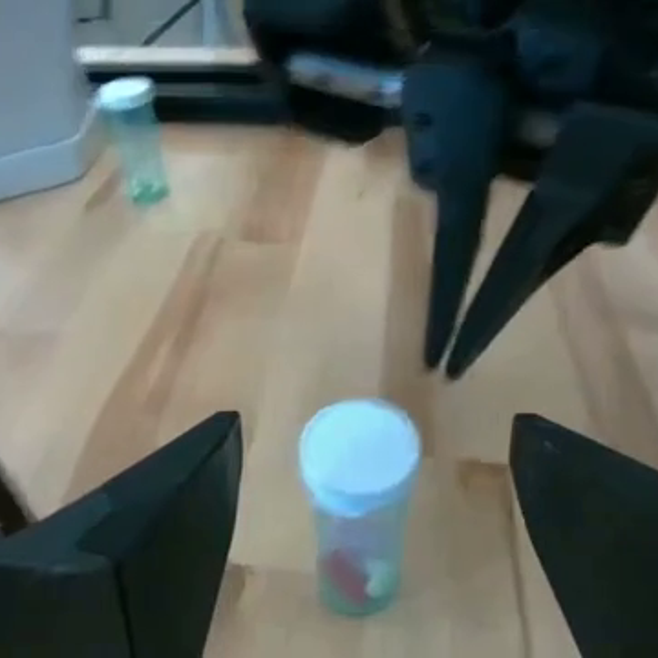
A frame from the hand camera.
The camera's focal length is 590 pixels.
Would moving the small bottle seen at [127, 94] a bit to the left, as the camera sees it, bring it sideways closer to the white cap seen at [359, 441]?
no

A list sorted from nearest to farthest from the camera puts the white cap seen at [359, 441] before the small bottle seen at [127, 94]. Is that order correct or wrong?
correct

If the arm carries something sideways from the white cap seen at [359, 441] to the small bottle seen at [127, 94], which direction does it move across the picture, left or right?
left

